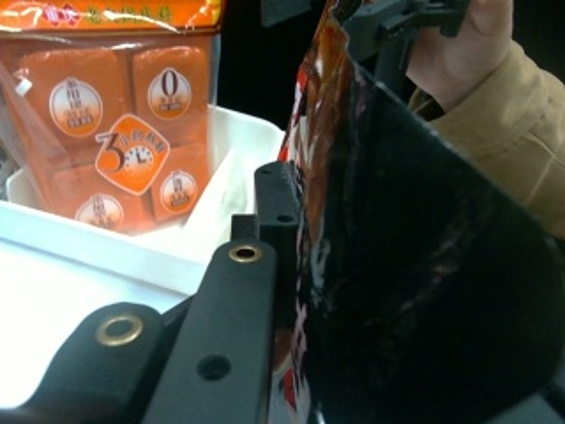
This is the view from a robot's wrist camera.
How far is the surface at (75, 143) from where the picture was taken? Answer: 9.7in.
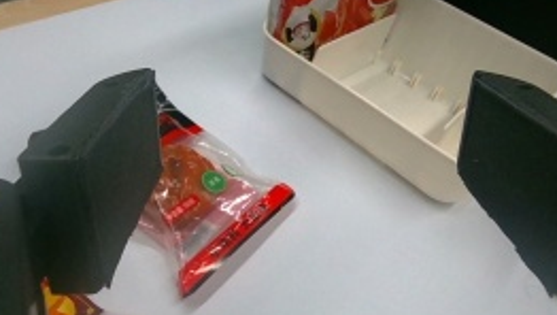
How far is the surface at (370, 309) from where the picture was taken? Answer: 11.4in.
